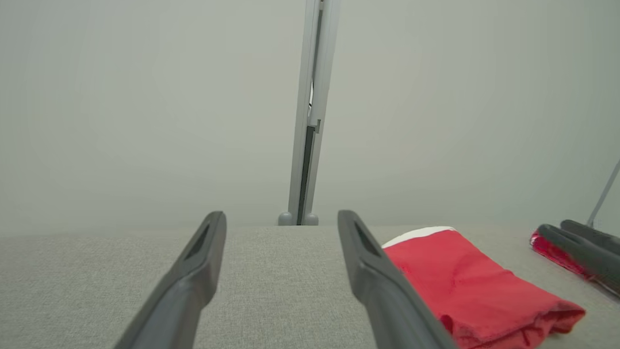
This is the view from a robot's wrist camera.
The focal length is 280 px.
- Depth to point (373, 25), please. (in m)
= 0.695
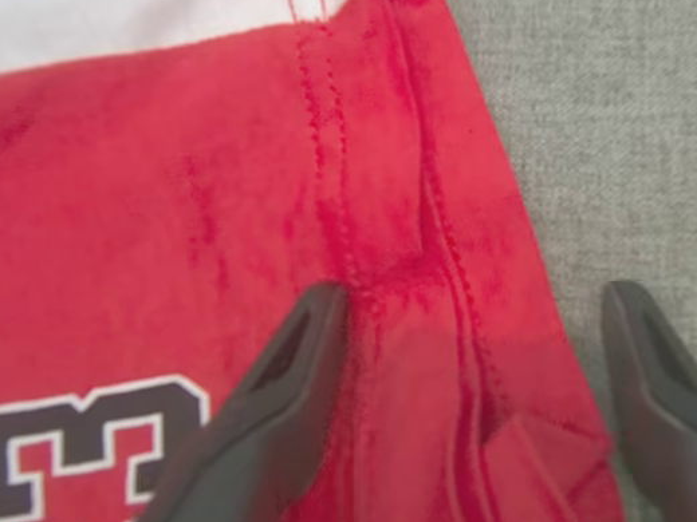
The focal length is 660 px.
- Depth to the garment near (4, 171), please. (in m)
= 0.130
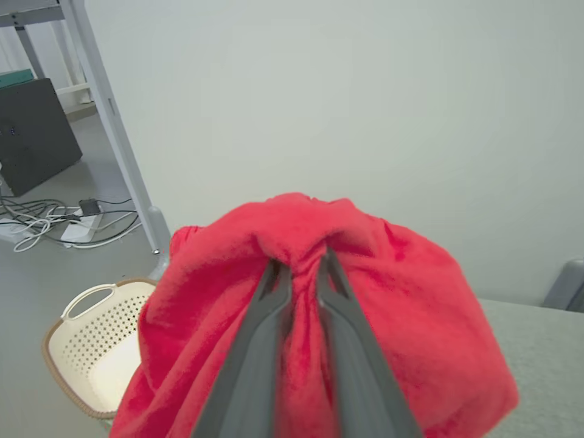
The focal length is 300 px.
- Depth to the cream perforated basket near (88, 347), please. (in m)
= 0.641
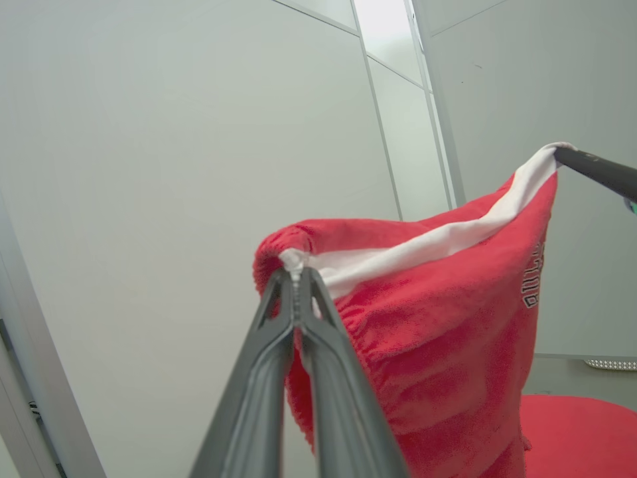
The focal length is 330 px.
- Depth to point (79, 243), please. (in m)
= 0.408
